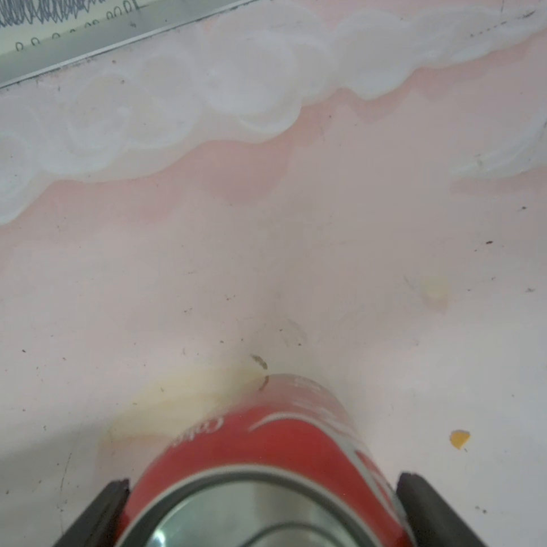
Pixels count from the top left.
Check whether the red can sits less than 6.6 centimetres away from the jaw tips.
Options: No | Yes
Yes
